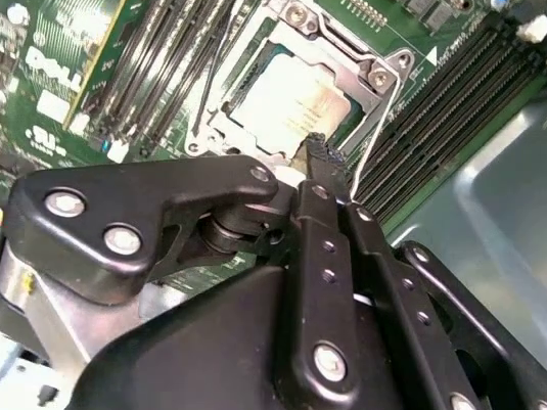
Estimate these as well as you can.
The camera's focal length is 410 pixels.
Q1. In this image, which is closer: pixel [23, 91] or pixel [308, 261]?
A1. Pixel [308, 261].

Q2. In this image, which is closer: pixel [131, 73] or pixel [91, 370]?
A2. Pixel [91, 370].

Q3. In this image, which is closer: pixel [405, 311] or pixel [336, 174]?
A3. Pixel [405, 311].

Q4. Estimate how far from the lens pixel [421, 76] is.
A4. 18.3 cm.

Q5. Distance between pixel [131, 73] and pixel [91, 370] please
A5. 15.6 cm.

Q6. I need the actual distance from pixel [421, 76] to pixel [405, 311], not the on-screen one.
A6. 13.6 cm.

